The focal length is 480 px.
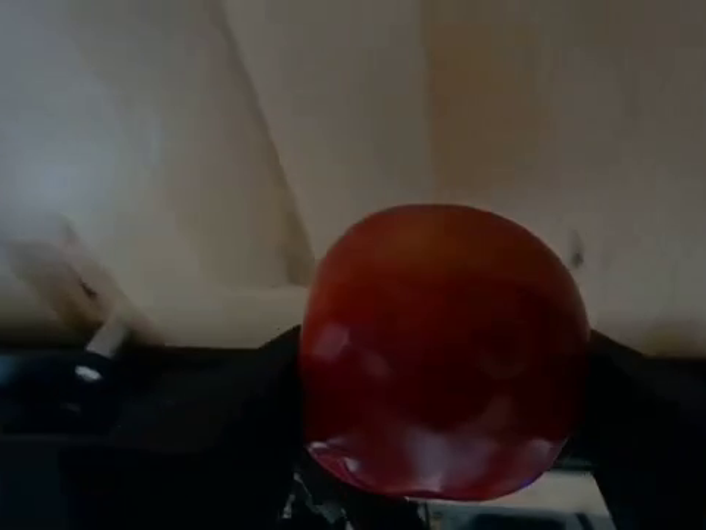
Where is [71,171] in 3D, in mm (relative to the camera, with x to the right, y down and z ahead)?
(-93, -31, 168)

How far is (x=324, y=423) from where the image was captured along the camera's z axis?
0.083 meters

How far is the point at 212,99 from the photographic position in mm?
141

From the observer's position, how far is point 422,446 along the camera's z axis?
7.7 centimetres

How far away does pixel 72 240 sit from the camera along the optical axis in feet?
0.636

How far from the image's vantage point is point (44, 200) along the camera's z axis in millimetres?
180

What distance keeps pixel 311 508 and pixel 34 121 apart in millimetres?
154

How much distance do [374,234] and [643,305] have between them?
147mm

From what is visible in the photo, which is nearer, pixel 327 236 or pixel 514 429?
pixel 514 429

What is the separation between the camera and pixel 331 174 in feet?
0.506

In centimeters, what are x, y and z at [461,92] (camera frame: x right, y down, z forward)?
(3.0, -4.7, 12.8)

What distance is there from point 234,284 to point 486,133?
0.388 feet

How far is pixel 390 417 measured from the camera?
7.7 centimetres

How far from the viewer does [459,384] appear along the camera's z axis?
74 millimetres

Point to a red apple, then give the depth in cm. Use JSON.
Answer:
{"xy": [440, 346], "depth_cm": 7.4}

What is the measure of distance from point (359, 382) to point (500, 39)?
0.092m

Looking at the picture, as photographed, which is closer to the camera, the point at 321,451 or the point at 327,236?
the point at 321,451

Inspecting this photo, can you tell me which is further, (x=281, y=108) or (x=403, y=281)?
(x=281, y=108)
